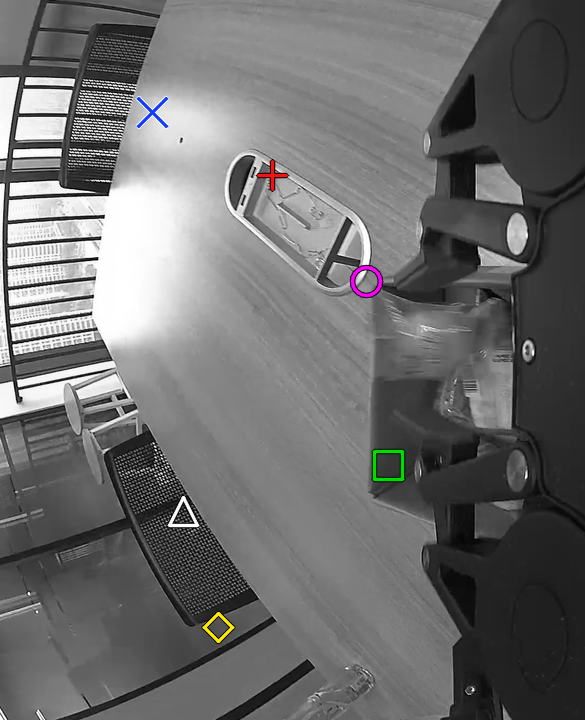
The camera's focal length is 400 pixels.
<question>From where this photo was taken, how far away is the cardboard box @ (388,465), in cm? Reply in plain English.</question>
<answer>It's about 28.4 centimeters away.</answer>
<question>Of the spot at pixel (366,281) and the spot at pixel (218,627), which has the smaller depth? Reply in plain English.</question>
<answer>It looks like the spot at pixel (366,281) is nearer.</answer>
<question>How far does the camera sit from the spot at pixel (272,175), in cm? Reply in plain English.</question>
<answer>43.6 centimeters.</answer>
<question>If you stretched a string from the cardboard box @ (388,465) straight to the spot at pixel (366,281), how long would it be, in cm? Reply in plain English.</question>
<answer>Straight line: 17.5 centimeters.</answer>
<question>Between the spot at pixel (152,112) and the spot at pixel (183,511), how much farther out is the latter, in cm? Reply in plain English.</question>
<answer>Something like 23.1 centimeters.</answer>
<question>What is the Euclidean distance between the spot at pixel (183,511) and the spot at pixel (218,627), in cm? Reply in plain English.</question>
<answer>Approximately 125.0 centimeters.</answer>
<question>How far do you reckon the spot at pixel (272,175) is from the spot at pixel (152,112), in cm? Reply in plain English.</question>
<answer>Close to 40.9 centimeters.</answer>
